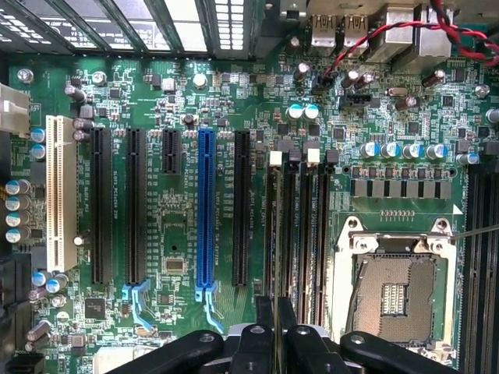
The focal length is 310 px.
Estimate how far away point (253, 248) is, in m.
0.19
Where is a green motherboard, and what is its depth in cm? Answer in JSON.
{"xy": [231, 109], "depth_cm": 18.3}
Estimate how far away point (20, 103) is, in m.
0.17
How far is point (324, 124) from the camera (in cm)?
18.5
